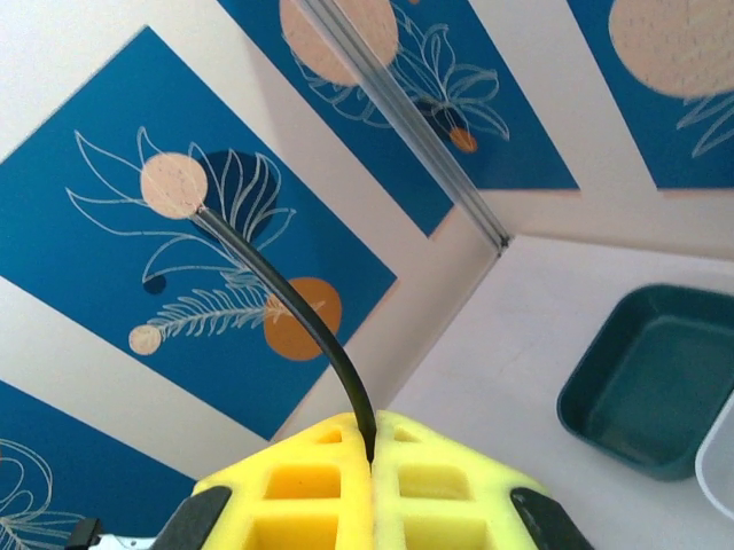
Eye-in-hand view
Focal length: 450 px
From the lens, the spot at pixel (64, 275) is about 66.2 cm away.
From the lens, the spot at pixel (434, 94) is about 78.5 cm away.
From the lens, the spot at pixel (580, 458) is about 59.2 cm away.
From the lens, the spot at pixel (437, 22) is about 64.6 cm away.
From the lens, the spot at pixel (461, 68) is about 68.9 cm away.
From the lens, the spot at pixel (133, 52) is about 65.9 cm away.
